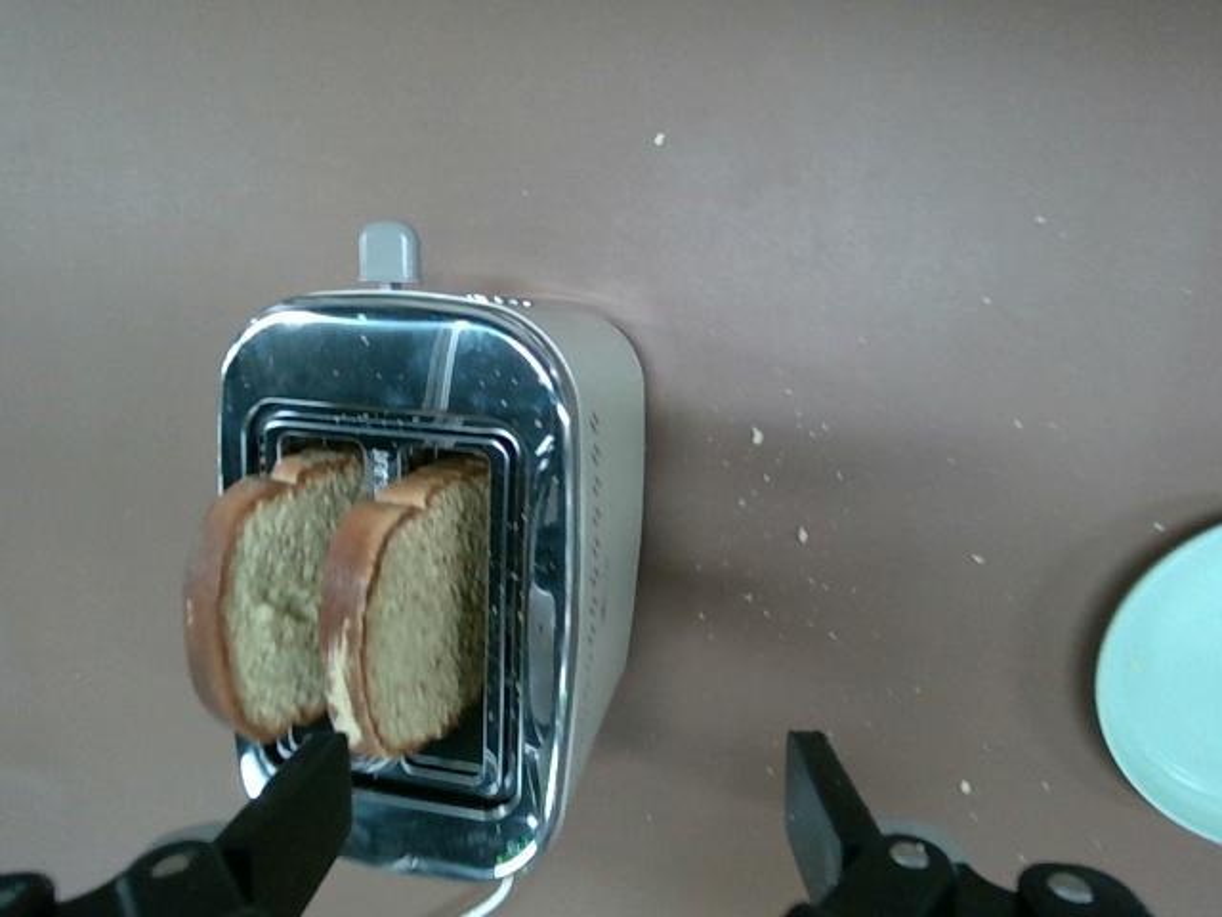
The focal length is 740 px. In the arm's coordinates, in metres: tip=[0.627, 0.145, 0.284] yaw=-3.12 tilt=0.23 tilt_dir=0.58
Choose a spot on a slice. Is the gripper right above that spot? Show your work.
Slice: at (405, 581)
Where the gripper would land: (697, 466)
Offset right in the image ≈ -0.086 m
Offset up in the image ≈ 0.001 m
Image right, in the arm's axes = (cos(yaw), sin(yaw)) = (cos(-3.12), sin(-3.12)) = (-1.000, -0.022)
Image up, in the arm's axes = (-sin(yaw), cos(yaw)) = (0.022, -1.000)
Move = offset right × image right + offset up × image up = -0.086 × (-1.000, -0.022) + 0.001 × (0.022, -1.000) = (0.086, 0.001) m
Target = tip + move = (0.627, 0.145) + (0.086, 0.001) = (0.713, 0.146) m
Distance to move = √(0.086² + 0.001²) = 0.086 m
Lined up (within 0.02 m)? 0.086 ≥ 0.02, so no
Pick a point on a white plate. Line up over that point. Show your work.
White plate: at (1159, 658)
Where the gripper would land: (697, 466)
Offset right in the image ≈ 0.261 m
Offset up in the image ≈ -0.102 m
Image right, in the arm's axes = (cos(yaw), sin(yaw)) = (cos(-3.12), sin(-3.12)) = (-1.000, -0.022)
Image up, in the arm's axes = (-sin(yaw), cos(yaw)) = (0.022, -1.000)
Move = offset right × image right + offset up × image up = 0.261 × (-1.000, -0.022) + (-0.102) × (0.022, -1.000) = (-0.263, 0.096) m
Target = tip + move = (0.627, 0.145) + (-0.263, 0.096) = (0.364, 0.241) m
Distance to move = √((-0.263)² + 0.096²) = 0.280 m
Lined up before the move (within 0.02 m)? 0.280 ≥ 0.02, so no
